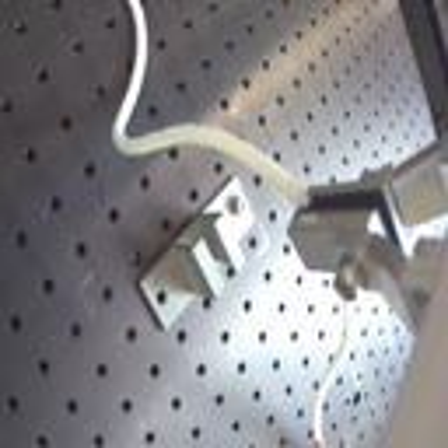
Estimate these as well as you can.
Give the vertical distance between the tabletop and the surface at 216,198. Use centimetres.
0.0 centimetres

